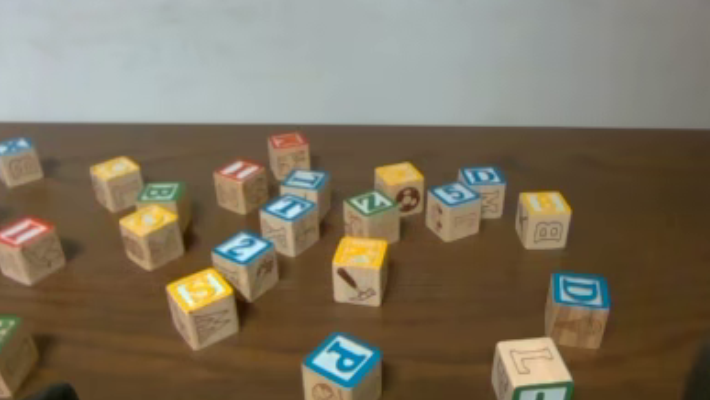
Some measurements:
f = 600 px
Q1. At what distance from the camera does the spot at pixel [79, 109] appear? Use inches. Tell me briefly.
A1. Roughly 25.1 inches from the viewpoint.

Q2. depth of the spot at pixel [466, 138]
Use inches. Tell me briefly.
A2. Roughly 23.1 inches from the viewpoint.

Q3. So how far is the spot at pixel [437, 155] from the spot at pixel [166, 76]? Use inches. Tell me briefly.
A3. Approximately 11.2 inches.

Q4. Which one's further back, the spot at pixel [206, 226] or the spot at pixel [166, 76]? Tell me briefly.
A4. Looks like the spot at pixel [166, 76].

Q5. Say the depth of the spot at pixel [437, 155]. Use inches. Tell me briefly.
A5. Somewhere near 22.0 inches.

